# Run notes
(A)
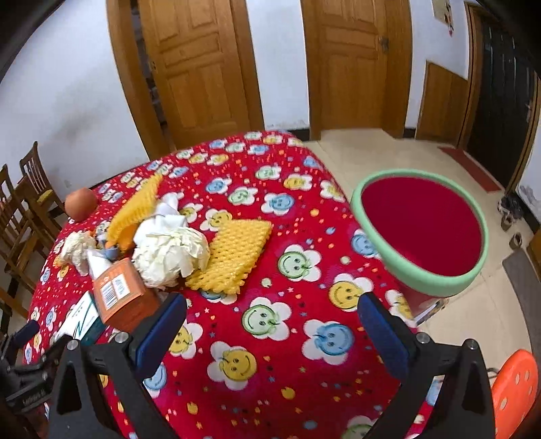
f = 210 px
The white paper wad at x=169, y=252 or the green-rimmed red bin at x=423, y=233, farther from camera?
the green-rimmed red bin
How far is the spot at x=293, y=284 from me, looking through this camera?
17.1 cm
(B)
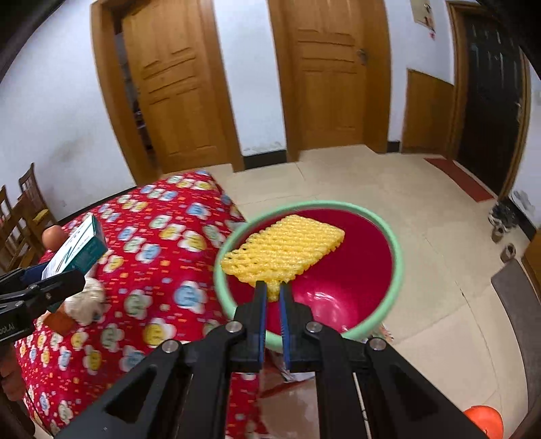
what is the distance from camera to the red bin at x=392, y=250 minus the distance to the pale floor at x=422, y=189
-98.4 cm
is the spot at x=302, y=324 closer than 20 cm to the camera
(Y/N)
Y
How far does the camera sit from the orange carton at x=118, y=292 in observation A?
12.1 cm
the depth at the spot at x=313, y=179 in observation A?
26.4 cm
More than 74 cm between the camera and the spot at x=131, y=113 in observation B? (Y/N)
Y
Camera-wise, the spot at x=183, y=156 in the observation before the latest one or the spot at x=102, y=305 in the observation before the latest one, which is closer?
the spot at x=102, y=305 in the observation before the latest one
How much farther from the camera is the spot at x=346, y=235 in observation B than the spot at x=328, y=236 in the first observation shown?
13.9 cm
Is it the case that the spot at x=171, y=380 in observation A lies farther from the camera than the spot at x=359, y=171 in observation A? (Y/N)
N
